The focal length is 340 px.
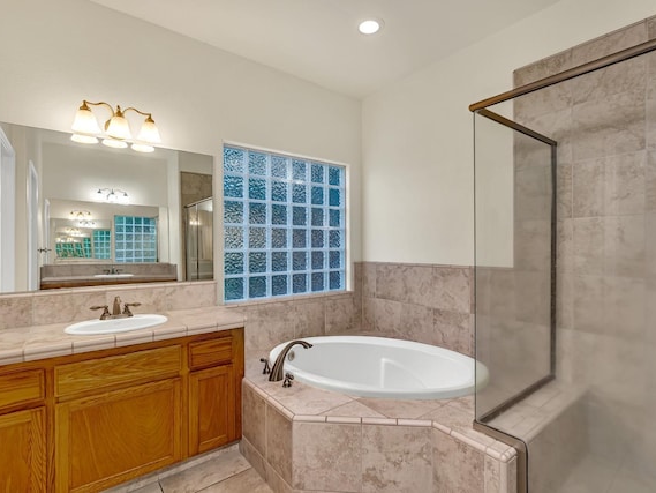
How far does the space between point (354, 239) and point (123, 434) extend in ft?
7.49

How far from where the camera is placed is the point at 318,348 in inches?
106

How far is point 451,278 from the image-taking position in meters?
2.58

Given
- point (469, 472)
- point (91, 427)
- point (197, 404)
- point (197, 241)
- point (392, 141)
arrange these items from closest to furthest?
1. point (469, 472)
2. point (91, 427)
3. point (197, 404)
4. point (197, 241)
5. point (392, 141)

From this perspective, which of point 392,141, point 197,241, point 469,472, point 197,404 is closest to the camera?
point 469,472

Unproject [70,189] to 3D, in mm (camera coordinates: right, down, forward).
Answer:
(-1513, -334, 2081)

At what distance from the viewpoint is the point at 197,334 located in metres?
1.99

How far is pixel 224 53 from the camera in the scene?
2.59 metres

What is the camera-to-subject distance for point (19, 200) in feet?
6.31

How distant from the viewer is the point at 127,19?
222cm

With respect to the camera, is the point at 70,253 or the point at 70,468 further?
the point at 70,253

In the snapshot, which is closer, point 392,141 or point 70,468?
point 70,468

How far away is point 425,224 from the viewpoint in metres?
2.79

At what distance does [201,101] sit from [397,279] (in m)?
2.09

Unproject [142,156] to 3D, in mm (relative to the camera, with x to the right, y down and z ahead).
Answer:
(-1211, -590, 2293)

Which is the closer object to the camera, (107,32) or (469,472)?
(469,472)

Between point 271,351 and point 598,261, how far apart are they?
2.04 m

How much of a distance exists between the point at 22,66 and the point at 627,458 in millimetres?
3443

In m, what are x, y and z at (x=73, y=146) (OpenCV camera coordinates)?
(-1.50, -0.59, 2.08)

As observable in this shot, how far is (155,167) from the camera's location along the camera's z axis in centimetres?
234

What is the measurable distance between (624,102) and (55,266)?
2969 millimetres

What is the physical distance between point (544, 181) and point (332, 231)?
1925 mm

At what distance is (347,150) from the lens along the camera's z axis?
10.9 feet
